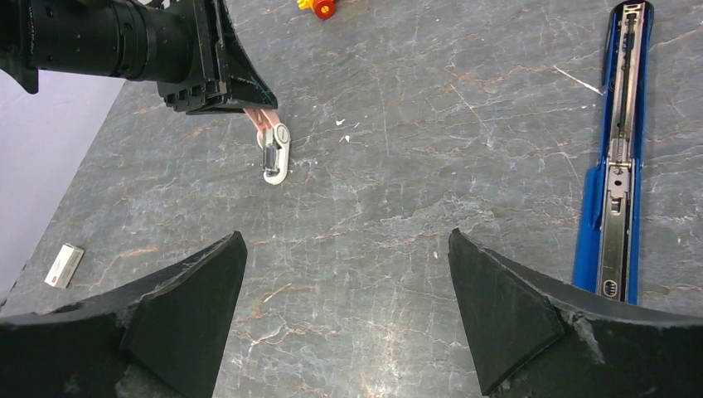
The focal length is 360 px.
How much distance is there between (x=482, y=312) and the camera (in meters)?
0.11

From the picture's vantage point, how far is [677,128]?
0.26 metres

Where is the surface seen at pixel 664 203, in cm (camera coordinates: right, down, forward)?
(21.4, 0.2, 24.1)

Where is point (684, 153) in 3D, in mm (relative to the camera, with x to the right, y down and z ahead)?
(233, -32, 247)

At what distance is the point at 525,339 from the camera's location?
0.09m

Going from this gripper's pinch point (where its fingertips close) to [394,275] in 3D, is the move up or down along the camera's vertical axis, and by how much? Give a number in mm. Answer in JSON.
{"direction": "down", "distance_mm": 47}

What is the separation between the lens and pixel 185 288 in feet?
0.31

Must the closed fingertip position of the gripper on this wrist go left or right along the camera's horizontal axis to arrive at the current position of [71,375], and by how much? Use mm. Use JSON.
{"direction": "left", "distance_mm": 44}

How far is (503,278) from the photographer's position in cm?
9.7

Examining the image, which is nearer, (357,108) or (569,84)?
(569,84)

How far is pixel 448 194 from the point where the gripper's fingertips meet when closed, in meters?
0.18

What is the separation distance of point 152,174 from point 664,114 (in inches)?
22.42

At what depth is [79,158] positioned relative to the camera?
680 mm

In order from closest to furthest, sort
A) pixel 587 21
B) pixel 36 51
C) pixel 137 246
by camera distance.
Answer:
pixel 36 51 → pixel 587 21 → pixel 137 246

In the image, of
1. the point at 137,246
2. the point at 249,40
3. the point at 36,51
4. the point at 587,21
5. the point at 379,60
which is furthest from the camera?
the point at 249,40

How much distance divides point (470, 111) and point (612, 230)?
0.16 meters

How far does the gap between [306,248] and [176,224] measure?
0.20m

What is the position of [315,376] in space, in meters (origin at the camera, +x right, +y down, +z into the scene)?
(-0.029, 0.147, 0.299)

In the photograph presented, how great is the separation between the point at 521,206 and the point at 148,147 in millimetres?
519

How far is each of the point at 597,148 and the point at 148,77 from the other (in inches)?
13.95

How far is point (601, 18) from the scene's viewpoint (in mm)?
311

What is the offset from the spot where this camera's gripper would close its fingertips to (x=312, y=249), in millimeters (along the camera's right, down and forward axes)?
(-35, 31, 198)

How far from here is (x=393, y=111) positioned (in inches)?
14.50

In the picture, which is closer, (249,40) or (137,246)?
(137,246)

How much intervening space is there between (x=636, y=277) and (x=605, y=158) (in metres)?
0.08

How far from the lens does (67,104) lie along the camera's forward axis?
0.65 metres

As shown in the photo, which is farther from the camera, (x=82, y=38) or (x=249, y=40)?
(x=249, y=40)
